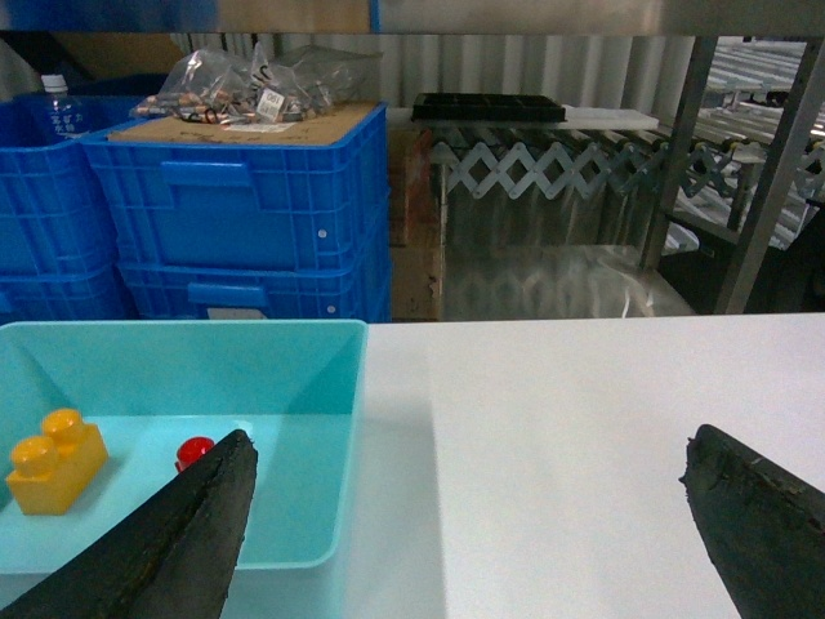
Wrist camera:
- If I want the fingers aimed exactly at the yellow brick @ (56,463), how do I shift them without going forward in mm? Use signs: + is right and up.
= -280, -212
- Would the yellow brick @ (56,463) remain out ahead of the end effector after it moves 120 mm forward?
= yes
